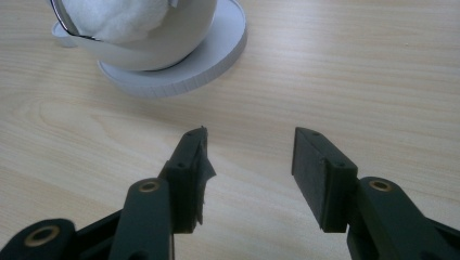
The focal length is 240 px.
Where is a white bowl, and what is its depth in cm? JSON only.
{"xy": [152, 53], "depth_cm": 18.4}
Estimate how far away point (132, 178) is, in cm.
18.5
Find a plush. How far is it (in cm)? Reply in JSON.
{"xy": [117, 21], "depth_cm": 14.1}
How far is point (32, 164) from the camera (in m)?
0.207
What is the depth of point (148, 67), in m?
0.203
